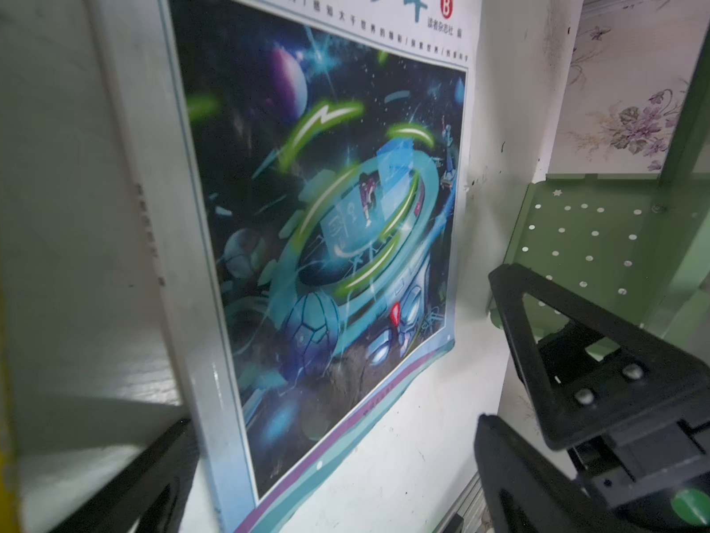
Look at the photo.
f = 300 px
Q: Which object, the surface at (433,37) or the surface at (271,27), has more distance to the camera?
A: The surface at (433,37).
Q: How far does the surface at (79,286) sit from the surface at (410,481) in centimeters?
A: About 27.2 cm.
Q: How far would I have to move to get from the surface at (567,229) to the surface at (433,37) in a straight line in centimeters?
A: About 27.5 cm.
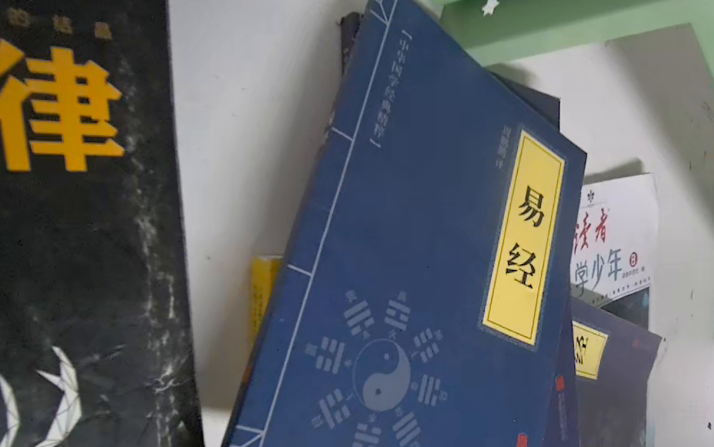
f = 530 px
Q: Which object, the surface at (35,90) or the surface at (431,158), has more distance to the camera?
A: The surface at (431,158).
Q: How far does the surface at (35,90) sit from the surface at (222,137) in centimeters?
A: About 5.7 cm.
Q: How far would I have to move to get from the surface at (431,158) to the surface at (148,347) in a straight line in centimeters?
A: About 11.9 cm.
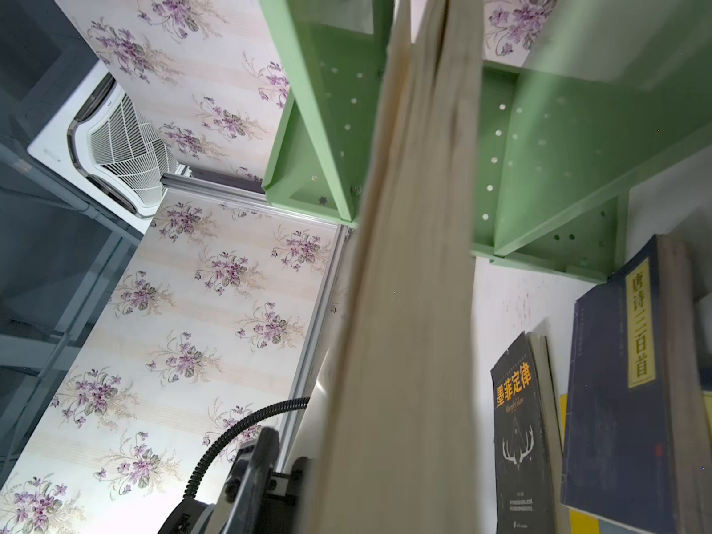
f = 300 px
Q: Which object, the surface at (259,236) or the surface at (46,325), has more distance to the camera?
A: The surface at (46,325).
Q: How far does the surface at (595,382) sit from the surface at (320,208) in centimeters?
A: About 28.9 cm.
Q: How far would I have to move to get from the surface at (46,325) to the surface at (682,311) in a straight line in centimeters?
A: About 325.3 cm.
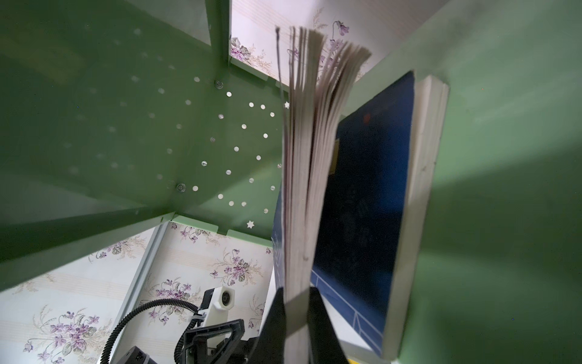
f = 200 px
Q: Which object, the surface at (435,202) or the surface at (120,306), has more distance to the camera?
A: The surface at (120,306).
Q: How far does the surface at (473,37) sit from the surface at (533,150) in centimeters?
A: About 6.7 cm.
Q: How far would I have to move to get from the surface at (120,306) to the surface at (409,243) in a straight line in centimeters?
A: About 81.7 cm.
